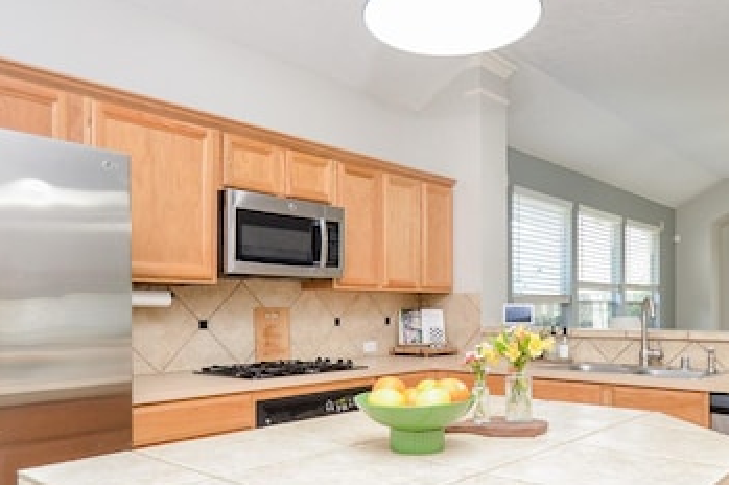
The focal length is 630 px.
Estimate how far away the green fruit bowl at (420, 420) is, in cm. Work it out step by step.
Opposite edges: (355, 401), (467, 409)
Physical size ≈ 23.8 cm
Apparent size = √((467 - 355)² + (409 - 401)²) = 112 px
Distance from the camera = focal length × physical size / apparent size = 630 × 23.8 / 112 = 133.9 cm
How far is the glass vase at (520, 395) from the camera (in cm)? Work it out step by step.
Opposite edges: (519, 370), (519, 421)
Physical size ≈ 13.3 cm
Apparent size = 421 - 370 = 51 px
Distance from the camera = focal length × physical size / apparent size = 630 × 13.3 / 51 = 164.3 cm
